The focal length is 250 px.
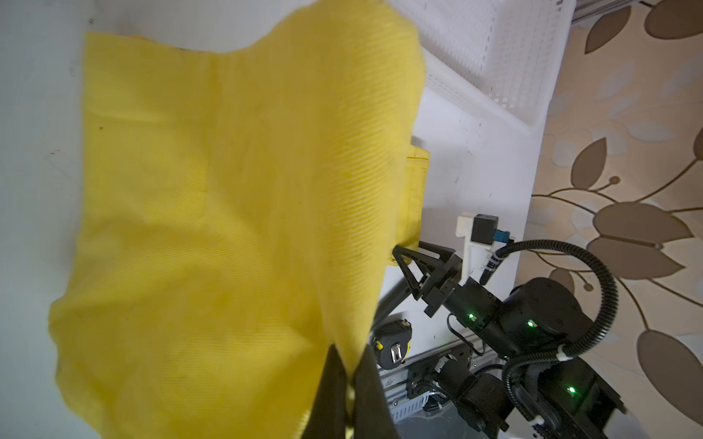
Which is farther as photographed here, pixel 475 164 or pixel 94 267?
pixel 475 164

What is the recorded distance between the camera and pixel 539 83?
394 millimetres

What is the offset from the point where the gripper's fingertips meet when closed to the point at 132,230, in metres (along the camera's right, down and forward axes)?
(-0.192, -0.041, 0.121)

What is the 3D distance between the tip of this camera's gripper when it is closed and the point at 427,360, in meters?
0.49

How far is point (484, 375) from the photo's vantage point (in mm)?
471

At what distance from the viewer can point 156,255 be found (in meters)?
0.21

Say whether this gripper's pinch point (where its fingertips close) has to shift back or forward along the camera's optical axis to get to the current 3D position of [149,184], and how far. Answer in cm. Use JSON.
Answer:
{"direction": "forward", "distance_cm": 12.5}

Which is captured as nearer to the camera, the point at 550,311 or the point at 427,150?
the point at 550,311

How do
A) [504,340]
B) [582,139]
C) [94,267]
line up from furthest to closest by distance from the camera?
[582,139] → [504,340] → [94,267]

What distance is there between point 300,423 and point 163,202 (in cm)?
20.4

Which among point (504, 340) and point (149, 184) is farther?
point (504, 340)

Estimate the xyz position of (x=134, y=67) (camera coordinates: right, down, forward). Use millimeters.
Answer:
(-187, -123, 213)

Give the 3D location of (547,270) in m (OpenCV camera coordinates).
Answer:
(0.533, 0.131, 0.664)

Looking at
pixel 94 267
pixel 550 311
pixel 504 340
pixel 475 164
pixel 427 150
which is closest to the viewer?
pixel 94 267

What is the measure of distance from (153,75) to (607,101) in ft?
2.85

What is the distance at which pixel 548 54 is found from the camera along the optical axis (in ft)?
1.28

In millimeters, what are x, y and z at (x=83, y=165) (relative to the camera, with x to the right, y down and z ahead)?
(-233, -43, 214)

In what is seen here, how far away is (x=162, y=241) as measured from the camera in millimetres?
217

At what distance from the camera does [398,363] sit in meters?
0.43

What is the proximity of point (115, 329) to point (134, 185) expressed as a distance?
116 mm

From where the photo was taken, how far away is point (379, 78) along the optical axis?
65 mm

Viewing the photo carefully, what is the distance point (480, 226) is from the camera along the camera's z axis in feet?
1.07

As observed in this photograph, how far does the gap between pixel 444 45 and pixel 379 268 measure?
0.44m

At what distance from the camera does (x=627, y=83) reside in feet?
1.80

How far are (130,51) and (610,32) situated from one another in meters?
0.91

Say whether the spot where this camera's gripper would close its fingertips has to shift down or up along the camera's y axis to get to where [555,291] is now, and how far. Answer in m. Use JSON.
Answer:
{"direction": "down", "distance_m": 0.029}

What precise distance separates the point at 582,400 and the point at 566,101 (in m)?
0.67
